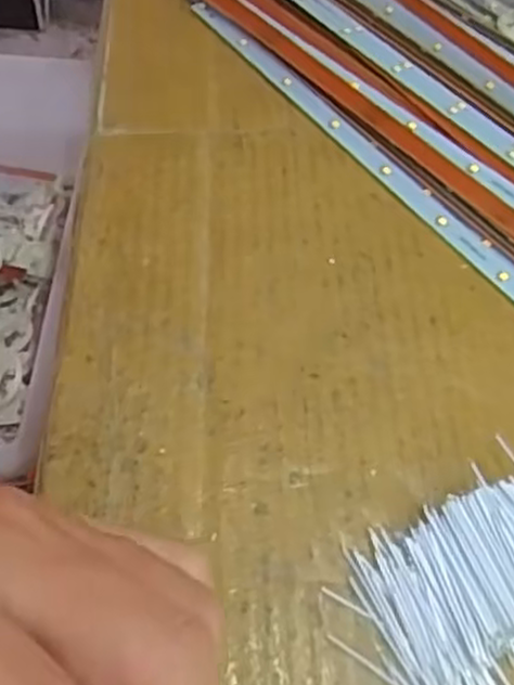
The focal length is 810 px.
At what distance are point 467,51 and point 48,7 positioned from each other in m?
1.481

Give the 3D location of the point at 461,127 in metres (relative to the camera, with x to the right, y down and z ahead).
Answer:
(0.088, -0.092, 0.333)

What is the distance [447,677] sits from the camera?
0.757ft

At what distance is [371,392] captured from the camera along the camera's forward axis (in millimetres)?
279

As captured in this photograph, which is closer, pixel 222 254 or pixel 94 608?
pixel 94 608

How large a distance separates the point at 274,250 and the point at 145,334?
5.9 centimetres

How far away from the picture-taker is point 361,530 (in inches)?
9.93

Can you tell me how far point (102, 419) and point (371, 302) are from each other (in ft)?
0.338

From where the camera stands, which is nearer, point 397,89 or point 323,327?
point 323,327

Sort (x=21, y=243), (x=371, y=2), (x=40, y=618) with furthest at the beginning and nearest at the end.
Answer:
(x=21, y=243) > (x=371, y=2) > (x=40, y=618)

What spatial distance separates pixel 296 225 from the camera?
316 mm

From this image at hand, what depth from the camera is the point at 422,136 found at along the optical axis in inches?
12.99

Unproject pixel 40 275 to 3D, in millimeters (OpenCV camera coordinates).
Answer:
(-163, -53, 631)

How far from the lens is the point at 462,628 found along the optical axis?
0.768ft

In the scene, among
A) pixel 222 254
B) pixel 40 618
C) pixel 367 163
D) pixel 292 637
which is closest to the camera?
pixel 40 618

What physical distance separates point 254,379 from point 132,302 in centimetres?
5.1

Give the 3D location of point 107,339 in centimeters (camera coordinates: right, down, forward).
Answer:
(-5.0, -0.2, 28.3)

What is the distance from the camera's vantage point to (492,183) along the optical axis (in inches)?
12.41

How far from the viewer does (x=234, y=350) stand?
286 mm

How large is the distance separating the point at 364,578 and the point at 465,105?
0.205 m

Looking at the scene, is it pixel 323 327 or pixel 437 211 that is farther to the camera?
pixel 437 211

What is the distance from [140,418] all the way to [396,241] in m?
0.120

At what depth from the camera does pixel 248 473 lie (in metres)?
0.262
